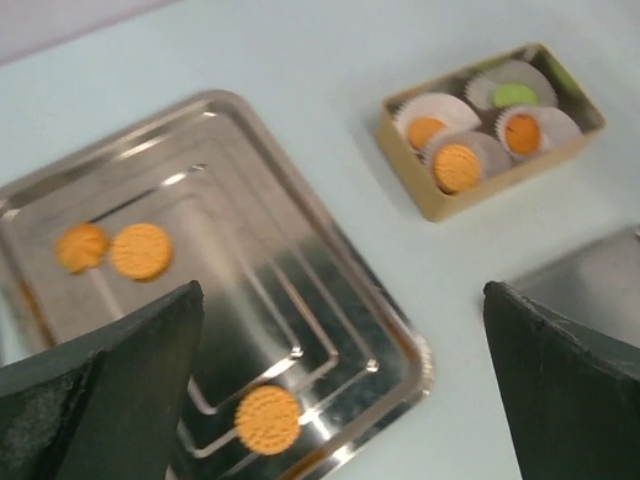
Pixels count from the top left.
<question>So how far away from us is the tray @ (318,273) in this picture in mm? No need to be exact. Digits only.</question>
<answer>419</answer>
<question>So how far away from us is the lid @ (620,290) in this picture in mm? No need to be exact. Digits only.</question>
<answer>425</answer>
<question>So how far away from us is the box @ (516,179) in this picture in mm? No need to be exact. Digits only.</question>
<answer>445</answer>
